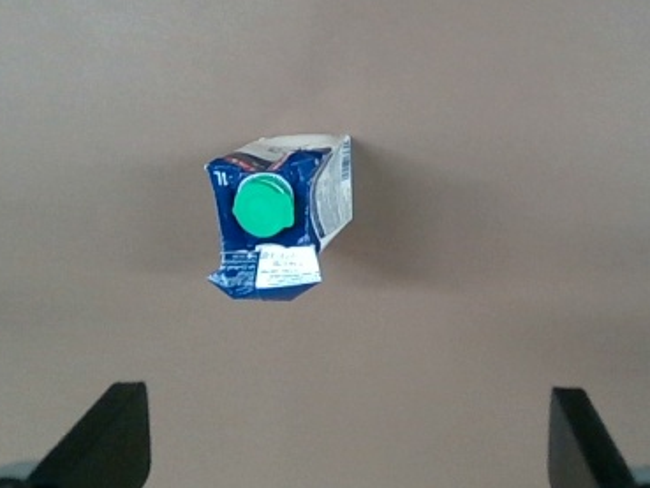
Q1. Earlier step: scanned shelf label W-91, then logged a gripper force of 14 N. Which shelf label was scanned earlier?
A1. W-91

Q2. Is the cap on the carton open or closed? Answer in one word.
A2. Closed

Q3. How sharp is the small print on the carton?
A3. Blurry and hard to read

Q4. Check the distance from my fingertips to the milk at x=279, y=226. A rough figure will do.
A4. It measures 213mm.

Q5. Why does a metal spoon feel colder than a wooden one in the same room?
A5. Metal conducts heat away from your hand faster than wood does.

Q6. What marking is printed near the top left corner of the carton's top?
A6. It has "1L" printed in white on the blue.

